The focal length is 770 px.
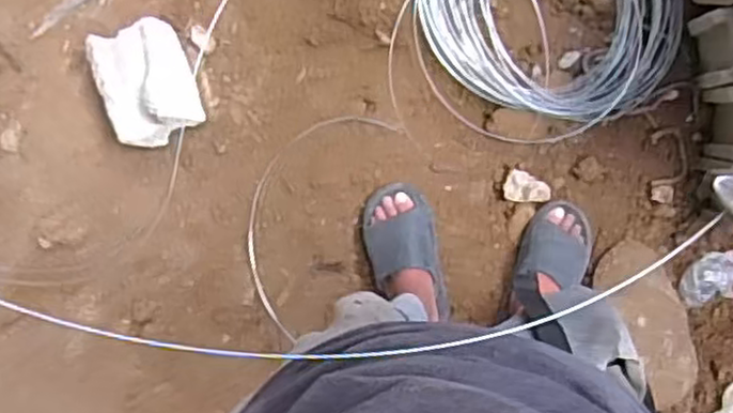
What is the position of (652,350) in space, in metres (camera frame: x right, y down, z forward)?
(0.481, 0.241, 1.229)

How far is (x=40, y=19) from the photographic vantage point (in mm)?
1562

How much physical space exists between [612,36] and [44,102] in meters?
1.055

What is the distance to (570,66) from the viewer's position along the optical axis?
4.444 feet

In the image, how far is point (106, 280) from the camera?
4.990 feet

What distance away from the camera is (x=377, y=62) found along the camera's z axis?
1310 millimetres

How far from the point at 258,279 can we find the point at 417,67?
492 mm

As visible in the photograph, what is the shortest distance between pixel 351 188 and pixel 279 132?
17.9cm

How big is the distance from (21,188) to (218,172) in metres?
0.377

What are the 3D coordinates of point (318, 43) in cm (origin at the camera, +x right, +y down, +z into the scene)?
(-7.4, -28.0, 136.1)

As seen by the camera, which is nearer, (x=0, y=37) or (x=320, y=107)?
(x=320, y=107)

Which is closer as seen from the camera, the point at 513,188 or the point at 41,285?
the point at 513,188

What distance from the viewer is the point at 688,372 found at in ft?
4.111

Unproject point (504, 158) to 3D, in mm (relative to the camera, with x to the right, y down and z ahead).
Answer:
(246, -82, 1324)

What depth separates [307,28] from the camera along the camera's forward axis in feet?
4.491

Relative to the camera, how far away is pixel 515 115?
1.301 m

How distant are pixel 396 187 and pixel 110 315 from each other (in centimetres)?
61.2

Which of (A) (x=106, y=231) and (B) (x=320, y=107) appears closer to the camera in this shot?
(B) (x=320, y=107)

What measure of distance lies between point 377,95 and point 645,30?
500 millimetres

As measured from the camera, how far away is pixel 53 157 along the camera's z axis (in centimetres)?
152.7

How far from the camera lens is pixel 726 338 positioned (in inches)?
52.94
